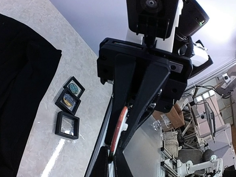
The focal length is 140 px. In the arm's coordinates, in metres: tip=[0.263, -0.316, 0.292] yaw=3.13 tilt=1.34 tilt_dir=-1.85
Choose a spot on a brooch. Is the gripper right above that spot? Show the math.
Brooch: pixel (118, 128)
Going straight down, the gripper lands at: (15, 163)
Offset right in the picture ≈ -0.007 m (measured parallel to the ground, though from here the point appears right of the landing spot)
Offset up in the picture ≈ 0.013 m
Picture right, in the arm's axes = (cos(yaw), sin(yaw)) = (cos(3.13), sin(3.13)) = (-1.000, 0.012)
Picture up, in the arm's axes = (-sin(yaw), cos(yaw)) = (-0.012, -1.000)
Move = offset right * picture right + offset up * picture up = -0.007 * (-1.000, 0.012) + 0.013 * (-0.012, -1.000) = (0.007, -0.013) m
New position = tip + move = (0.263, -0.316) + (0.007, -0.013) = (0.270, -0.329) m
Distance to move = sqrt(0.007^2 + (-0.013)^2) = 0.015 m
Lined up (within 0.02 m)? 0.015 < 0.02, so yes
